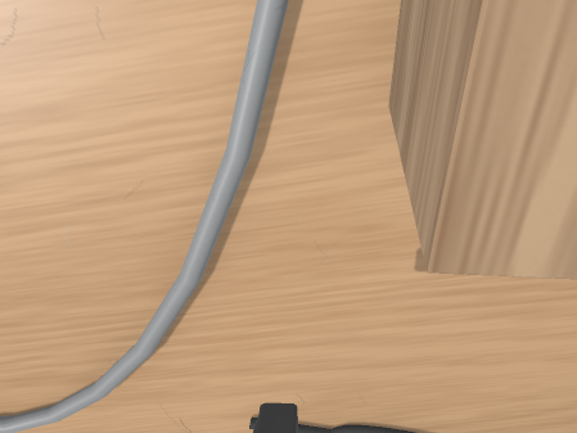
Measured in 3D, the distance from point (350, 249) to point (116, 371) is 3.6 inches.
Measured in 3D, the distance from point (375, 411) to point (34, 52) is 6.3 inches.
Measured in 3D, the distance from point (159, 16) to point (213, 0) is 0.5 inches.
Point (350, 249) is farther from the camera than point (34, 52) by 0.9 inches.
